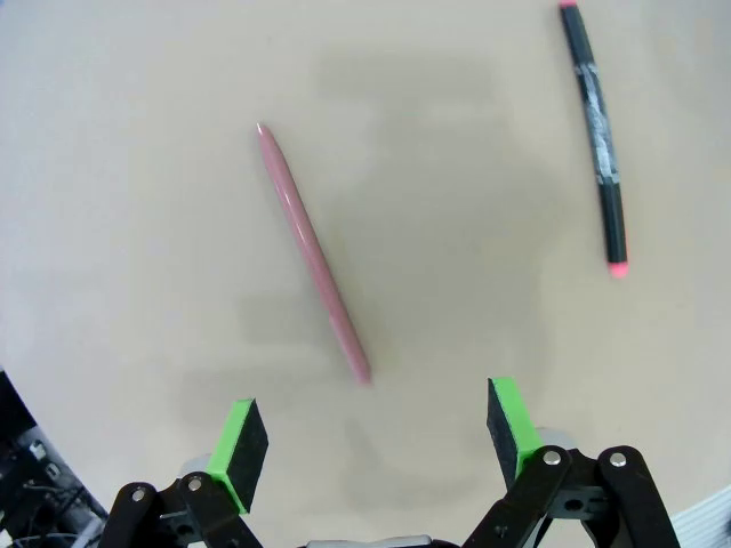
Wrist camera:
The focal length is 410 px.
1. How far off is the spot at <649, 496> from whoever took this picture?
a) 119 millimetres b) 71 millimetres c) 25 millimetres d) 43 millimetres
b) 71 millimetres
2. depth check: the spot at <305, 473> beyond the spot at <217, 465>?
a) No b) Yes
b) Yes
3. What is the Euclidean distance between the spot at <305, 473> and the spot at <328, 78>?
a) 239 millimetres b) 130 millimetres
a) 239 millimetres
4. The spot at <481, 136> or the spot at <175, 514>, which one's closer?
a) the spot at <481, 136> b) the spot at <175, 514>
b) the spot at <175, 514>
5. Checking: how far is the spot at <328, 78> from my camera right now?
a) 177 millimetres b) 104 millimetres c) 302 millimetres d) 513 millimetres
a) 177 millimetres
